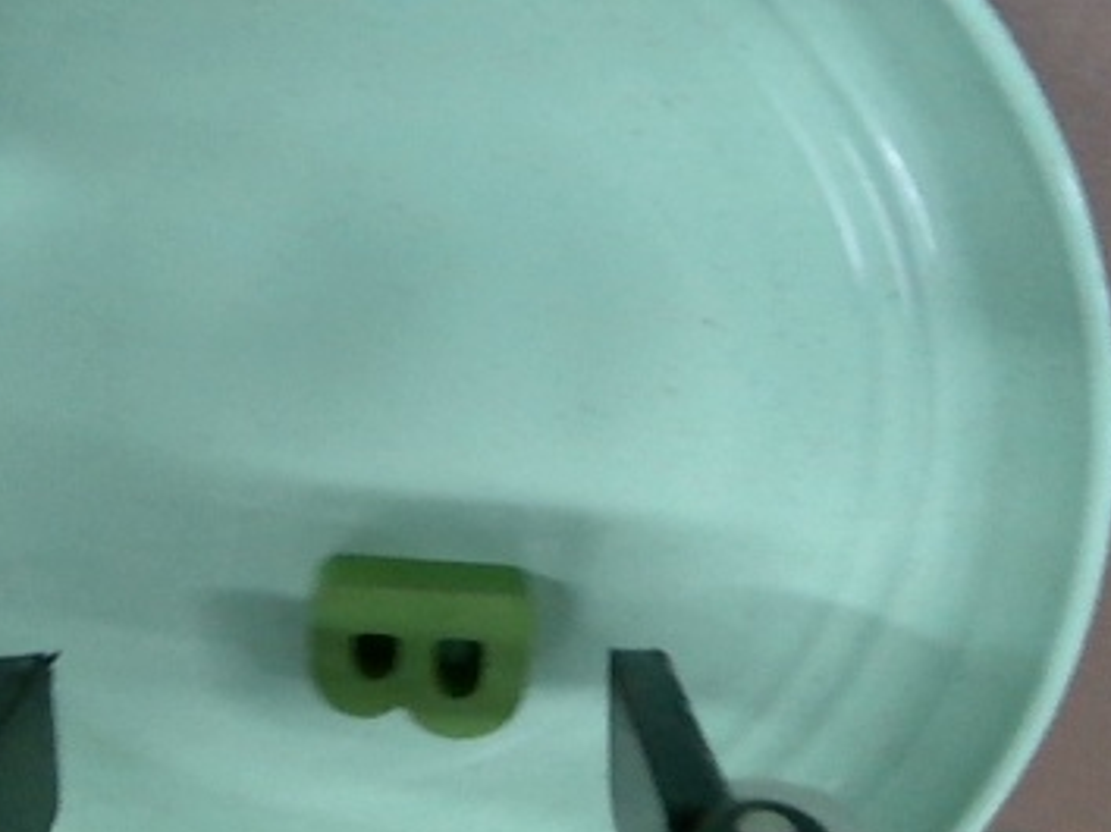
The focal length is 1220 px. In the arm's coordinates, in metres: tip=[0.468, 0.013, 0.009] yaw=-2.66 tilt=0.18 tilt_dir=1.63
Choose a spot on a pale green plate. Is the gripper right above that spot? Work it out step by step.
Pale green plate: pixel (218, 108)
Spot straight below the gripper: (332, 674)
Offset right in the picture ≈ -0.012 m
Offset up in the picture ≈ 0.078 m
Picture right, in the arm's axes = (cos(yaw), sin(yaw)) = (cos(-2.66), sin(-2.66)) = (-0.886, -0.463)
Picture up, in the arm's axes = (-sin(yaw), cos(yaw)) = (0.463, -0.886)
Move = offset right · picture right + offset up · picture up = -0.012 · (-0.886, -0.463) + 0.078 · (0.463, -0.886) = (0.047, -0.064) m
Goal = tip + move = (0.468, 0.013) + (0.047, -0.064) = (0.515, -0.051) m
Length of the move = √(0.047² + (-0.064)²) = 0.079 m
Lined up (within 0.02 m)? 0.079 ≥ 0.02, so no
